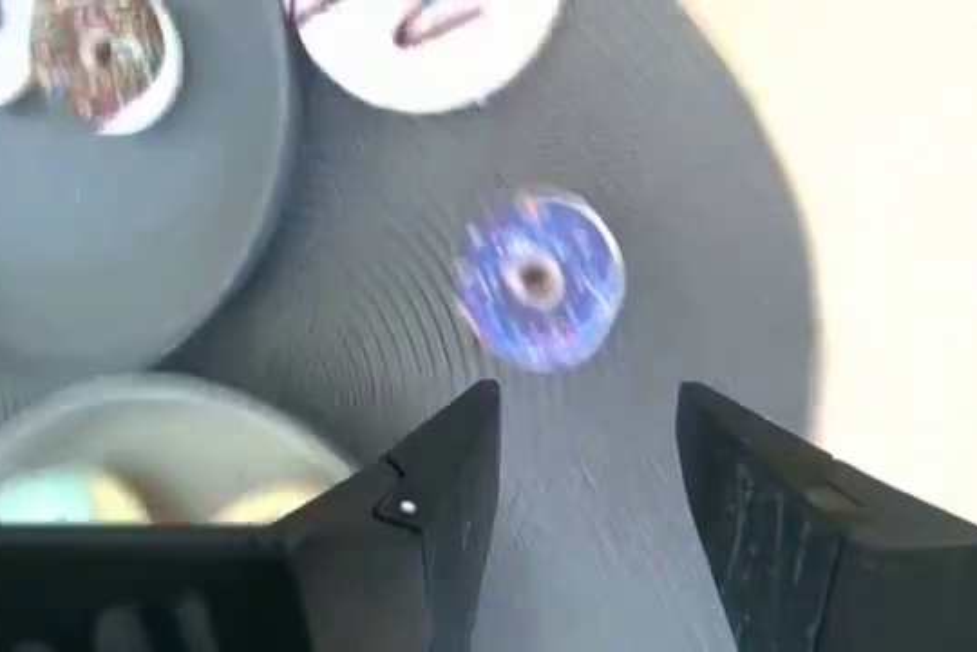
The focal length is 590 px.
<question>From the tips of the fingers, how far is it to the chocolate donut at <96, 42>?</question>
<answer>7.9 in</answer>
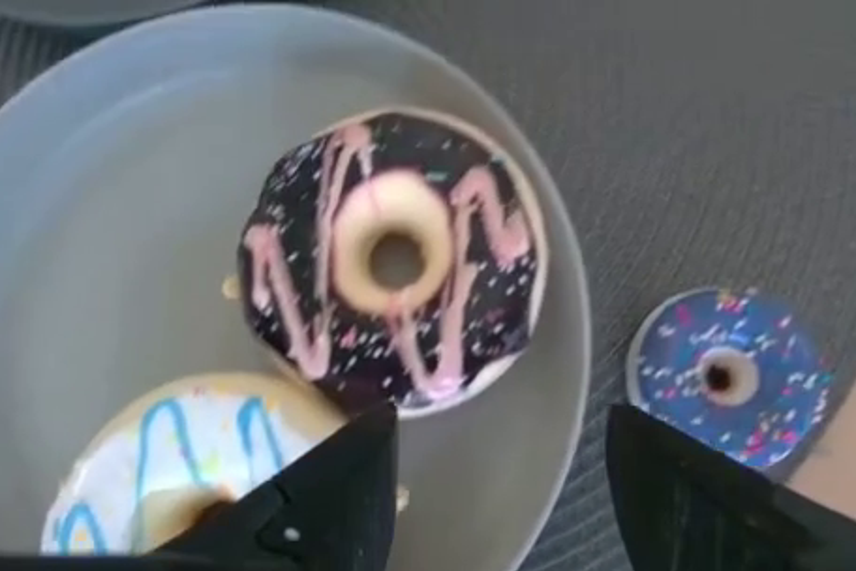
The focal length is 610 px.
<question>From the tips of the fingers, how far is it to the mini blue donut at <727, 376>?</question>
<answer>3.2 in</answer>
